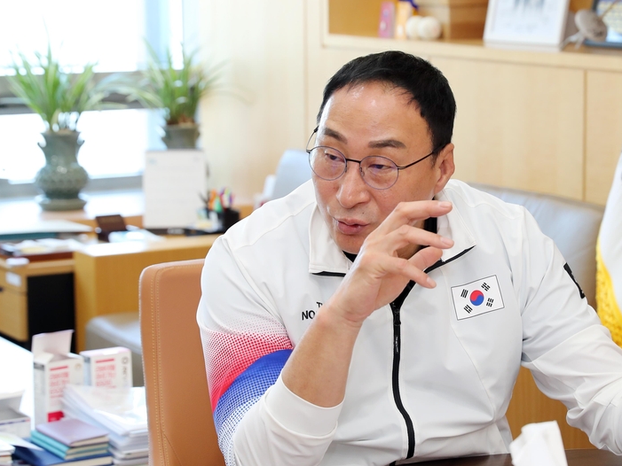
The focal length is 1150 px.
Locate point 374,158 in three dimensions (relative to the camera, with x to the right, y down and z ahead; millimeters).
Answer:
(87, -102, 1557)

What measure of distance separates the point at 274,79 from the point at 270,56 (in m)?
0.09

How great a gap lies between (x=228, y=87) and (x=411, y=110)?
3.37m

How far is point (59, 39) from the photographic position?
5.03m

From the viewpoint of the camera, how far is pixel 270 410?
1392 mm

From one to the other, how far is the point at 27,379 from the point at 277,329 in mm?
1415

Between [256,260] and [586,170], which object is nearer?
[256,260]

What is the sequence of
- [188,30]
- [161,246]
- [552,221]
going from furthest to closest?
[188,30] → [161,246] → [552,221]

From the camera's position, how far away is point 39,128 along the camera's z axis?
5114mm

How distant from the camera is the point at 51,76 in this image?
15.2 ft

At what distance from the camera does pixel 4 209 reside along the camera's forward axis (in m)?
4.79

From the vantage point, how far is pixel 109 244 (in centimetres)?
396

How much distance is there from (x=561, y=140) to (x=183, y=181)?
157cm

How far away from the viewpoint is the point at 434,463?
5.09 feet

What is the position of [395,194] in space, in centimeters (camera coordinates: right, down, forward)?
(12, -5, 157)

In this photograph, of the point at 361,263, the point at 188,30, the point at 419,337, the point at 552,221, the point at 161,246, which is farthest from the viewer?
the point at 188,30

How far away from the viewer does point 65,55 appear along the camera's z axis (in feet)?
16.5

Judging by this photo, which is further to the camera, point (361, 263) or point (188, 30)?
point (188, 30)

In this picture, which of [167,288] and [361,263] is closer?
[361,263]

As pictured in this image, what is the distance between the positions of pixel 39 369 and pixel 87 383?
0.35 feet

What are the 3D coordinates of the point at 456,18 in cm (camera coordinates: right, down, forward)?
(50, -74, 392)

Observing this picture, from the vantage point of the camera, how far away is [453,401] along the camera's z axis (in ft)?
5.34

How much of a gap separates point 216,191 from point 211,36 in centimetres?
90
